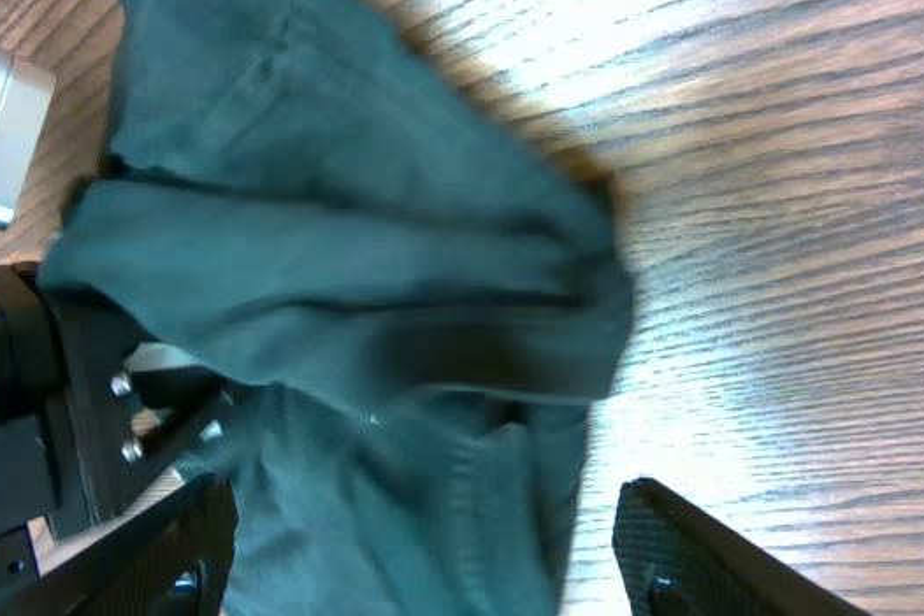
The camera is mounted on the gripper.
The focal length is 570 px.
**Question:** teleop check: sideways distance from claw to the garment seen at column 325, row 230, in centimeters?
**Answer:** 3.3 cm left

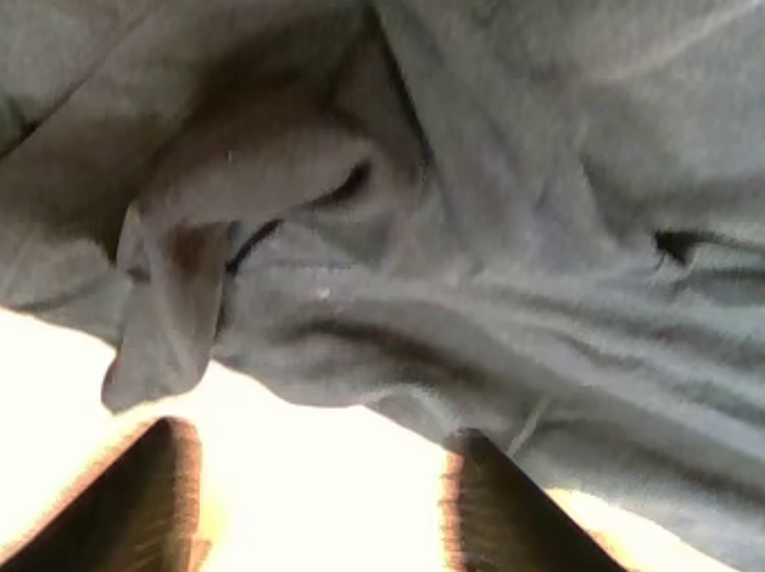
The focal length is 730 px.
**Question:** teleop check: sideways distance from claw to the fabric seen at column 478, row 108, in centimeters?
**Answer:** 3.3 cm right

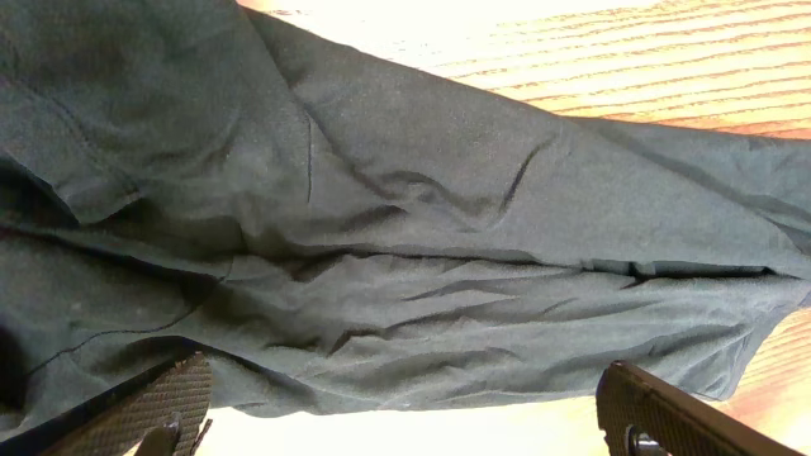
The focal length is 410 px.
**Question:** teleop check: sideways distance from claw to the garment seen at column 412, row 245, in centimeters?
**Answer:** 0.3 cm right

